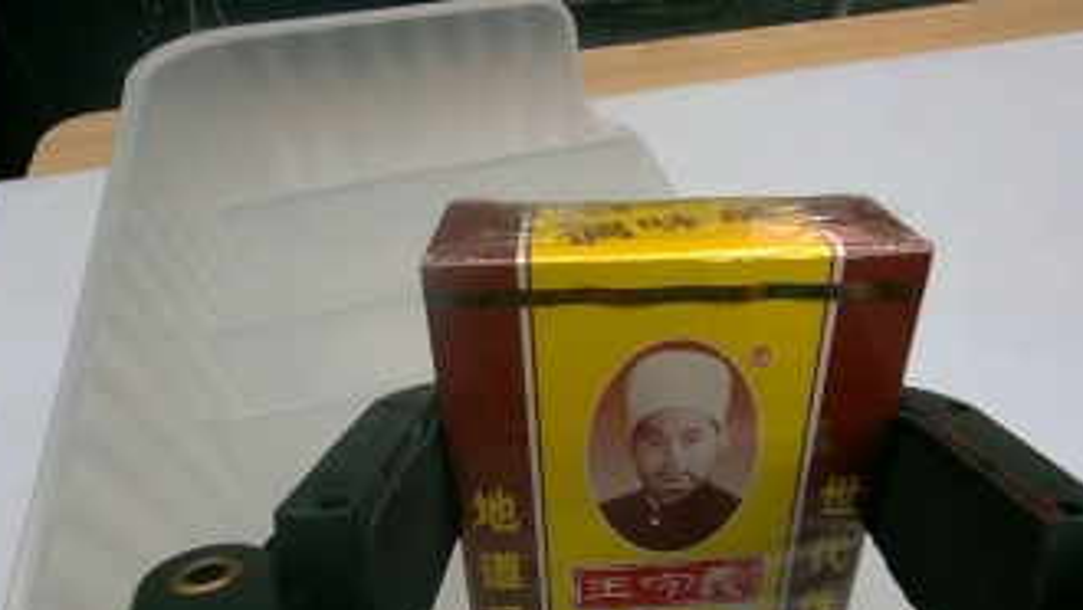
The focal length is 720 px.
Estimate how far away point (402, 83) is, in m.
0.22
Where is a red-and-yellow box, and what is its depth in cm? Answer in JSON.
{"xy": [671, 336], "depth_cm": 8.0}
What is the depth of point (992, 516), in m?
0.07
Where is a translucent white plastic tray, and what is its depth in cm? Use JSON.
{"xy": [310, 129], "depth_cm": 22.4}
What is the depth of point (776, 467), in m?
0.09
